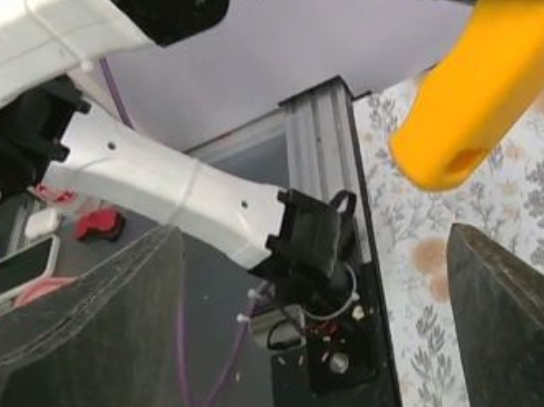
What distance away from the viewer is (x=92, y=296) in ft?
0.335

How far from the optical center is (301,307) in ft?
2.106

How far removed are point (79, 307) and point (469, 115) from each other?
115mm

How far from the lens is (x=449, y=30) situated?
0.819m

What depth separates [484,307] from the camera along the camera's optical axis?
116 millimetres

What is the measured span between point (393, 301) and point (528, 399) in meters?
0.564

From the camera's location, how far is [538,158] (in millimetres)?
646

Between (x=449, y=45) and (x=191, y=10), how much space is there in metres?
0.593

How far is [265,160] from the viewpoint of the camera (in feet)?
2.837

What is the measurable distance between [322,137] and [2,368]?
30.26 inches

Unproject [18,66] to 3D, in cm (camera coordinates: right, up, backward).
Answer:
(-15.9, 8.7, -41.3)

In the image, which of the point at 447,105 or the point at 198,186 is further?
the point at 198,186

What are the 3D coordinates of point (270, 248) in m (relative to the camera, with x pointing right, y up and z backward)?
(0.000, -0.038, -0.559)

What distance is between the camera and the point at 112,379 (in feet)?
0.341

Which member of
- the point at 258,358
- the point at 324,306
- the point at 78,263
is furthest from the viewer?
the point at 78,263

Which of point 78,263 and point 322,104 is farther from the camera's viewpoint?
point 78,263

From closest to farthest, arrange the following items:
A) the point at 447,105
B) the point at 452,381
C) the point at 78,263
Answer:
the point at 447,105 → the point at 452,381 → the point at 78,263

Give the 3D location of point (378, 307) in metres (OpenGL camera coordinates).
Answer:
(0.107, -0.103, -0.647)

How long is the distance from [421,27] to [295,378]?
463 mm

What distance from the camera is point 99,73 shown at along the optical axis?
31.55 inches

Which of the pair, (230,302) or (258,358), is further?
(230,302)

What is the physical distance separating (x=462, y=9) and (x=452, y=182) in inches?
26.87

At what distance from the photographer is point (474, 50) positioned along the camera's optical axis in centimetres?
16.4
